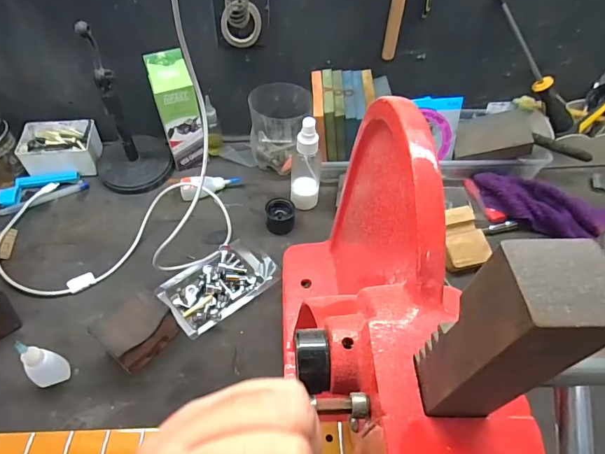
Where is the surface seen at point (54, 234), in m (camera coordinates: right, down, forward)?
(-0.347, 0.011, 0.536)

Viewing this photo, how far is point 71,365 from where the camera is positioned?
420 mm

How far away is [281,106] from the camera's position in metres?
0.604

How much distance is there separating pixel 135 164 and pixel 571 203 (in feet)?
2.038

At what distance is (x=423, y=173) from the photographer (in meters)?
0.197

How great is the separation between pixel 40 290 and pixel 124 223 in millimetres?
134

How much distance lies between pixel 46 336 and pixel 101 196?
0.732 feet

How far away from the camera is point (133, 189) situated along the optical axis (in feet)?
1.916

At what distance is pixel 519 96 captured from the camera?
660 mm

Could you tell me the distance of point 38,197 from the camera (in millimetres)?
568

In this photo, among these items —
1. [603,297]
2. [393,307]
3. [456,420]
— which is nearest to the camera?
[603,297]

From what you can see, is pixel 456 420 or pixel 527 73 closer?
pixel 456 420

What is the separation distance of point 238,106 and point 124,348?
15.77 inches

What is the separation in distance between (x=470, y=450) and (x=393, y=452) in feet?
0.097

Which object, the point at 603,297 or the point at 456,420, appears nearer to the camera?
the point at 603,297

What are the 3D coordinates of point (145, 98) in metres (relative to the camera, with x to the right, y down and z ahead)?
(-0.234, -0.189, 0.586)

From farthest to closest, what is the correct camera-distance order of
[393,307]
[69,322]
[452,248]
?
[452,248] → [69,322] → [393,307]

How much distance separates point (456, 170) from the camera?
0.618m

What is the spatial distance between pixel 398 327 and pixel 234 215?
1.362 feet

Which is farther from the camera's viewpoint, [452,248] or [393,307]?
[452,248]

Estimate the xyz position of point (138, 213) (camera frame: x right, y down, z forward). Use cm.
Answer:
(-23.3, -1.9, 55.4)

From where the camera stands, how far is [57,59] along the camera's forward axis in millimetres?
538

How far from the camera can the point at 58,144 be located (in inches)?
23.29
